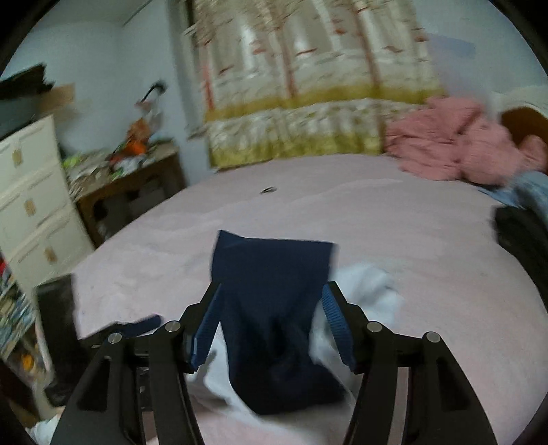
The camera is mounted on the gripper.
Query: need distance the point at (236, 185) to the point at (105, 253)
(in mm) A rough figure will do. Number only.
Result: 663
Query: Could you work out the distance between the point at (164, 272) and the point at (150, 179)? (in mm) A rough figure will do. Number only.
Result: 1465
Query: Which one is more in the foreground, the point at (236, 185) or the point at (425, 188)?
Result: point at (425, 188)
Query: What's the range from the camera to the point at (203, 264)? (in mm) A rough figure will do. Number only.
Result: 460
